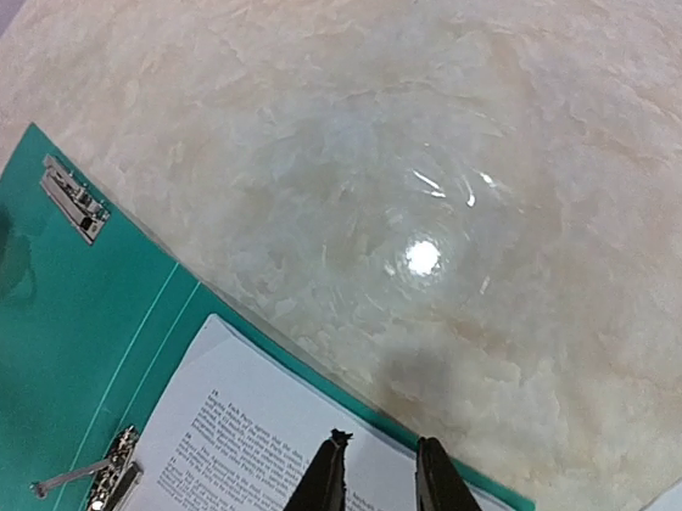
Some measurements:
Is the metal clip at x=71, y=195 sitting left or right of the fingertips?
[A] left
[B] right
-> A
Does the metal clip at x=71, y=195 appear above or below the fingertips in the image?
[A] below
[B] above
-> B
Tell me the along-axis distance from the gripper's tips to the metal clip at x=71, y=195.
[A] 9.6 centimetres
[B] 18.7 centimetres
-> B
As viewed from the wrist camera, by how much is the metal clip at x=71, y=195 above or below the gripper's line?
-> Up 1.2 centimetres.
